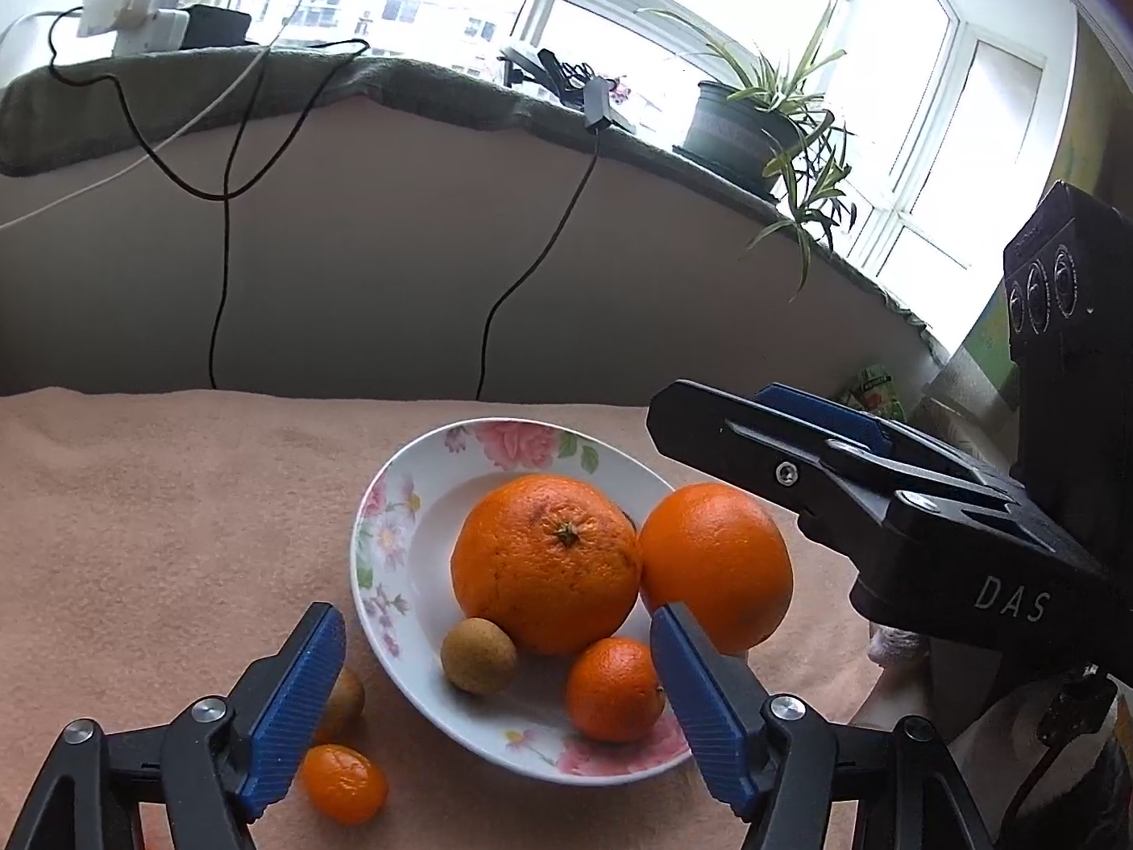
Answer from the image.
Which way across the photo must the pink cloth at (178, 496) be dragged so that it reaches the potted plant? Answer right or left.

right

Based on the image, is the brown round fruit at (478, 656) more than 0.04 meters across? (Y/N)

N

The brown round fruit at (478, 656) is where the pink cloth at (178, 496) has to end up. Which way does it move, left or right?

right

